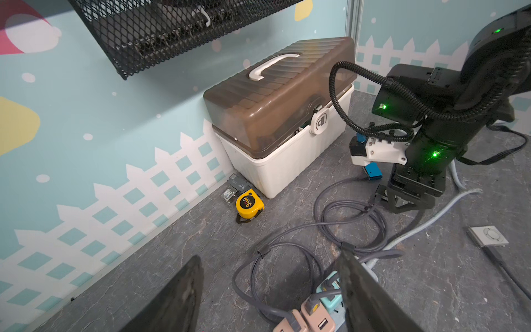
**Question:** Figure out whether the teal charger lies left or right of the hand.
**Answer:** Right

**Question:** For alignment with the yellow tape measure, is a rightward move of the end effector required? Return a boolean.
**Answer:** False

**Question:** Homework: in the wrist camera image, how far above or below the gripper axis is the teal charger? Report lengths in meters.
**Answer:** Down 0.182 metres

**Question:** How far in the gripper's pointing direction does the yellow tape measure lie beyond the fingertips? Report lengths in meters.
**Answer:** Approximately 0.265 metres

